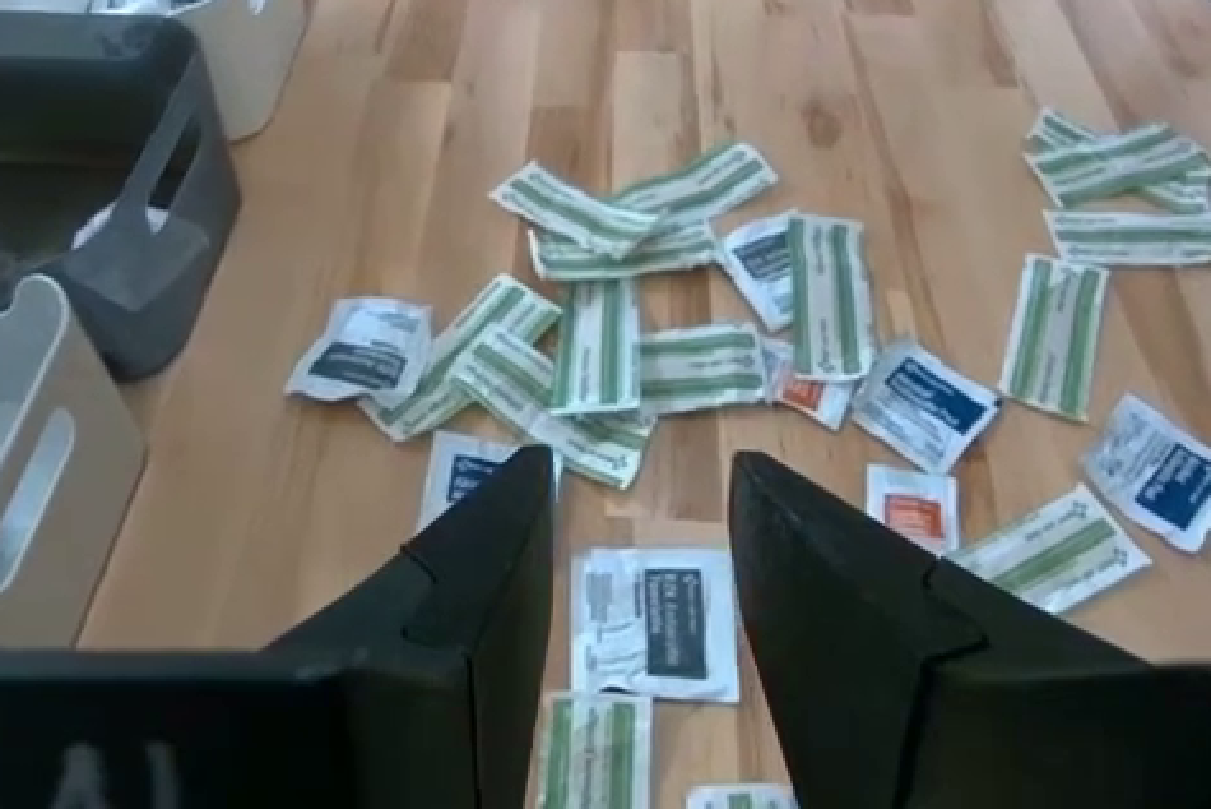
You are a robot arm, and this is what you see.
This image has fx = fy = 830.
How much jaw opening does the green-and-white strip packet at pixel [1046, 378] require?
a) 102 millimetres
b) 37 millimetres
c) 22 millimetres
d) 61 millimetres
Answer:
b
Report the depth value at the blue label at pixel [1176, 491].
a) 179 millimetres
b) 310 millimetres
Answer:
b
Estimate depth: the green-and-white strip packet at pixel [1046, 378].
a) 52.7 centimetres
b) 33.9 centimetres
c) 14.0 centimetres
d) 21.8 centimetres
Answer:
b
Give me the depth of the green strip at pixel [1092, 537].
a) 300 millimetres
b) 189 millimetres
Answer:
a
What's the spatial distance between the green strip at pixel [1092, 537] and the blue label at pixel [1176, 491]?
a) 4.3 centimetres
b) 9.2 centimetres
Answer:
a
